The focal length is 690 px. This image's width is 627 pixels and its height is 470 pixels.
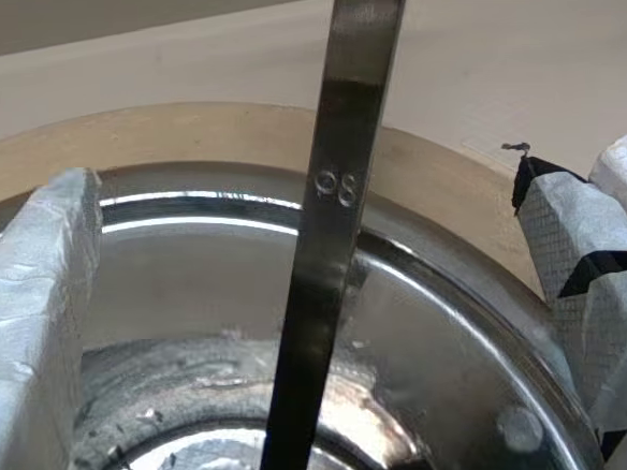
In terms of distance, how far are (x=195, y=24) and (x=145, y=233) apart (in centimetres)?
8.5

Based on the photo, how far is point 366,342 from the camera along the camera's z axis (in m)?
0.187

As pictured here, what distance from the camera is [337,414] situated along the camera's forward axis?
0.584ft

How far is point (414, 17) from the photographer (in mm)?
245

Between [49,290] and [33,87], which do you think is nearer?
[49,290]

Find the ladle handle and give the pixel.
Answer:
[340,145]

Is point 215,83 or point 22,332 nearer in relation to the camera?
point 22,332

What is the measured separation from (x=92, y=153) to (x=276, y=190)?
2.29 inches

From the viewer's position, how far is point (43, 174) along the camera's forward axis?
0.204 m

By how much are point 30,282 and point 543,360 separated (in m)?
0.136

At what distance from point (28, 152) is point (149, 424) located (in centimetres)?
9.3

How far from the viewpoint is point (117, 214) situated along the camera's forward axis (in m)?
0.200

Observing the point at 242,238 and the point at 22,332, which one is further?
the point at 242,238

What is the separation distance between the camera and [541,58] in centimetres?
23.8

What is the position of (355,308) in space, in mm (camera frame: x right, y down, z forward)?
(11, 20, 191)

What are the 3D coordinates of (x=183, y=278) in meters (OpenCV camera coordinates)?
(-0.037, 0.012, 0.193)

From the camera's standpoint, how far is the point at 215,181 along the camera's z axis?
206 mm

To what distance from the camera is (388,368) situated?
18.4 cm
